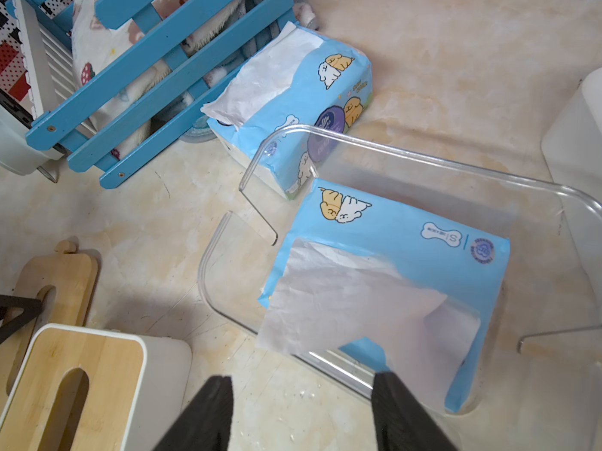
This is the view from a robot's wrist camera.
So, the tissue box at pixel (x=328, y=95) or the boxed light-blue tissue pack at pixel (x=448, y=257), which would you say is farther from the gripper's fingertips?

The tissue box

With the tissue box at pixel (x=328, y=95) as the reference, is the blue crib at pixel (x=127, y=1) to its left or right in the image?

Left

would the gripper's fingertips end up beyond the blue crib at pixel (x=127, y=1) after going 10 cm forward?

No

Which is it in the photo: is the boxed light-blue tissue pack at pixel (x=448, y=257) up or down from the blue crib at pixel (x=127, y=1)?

Down

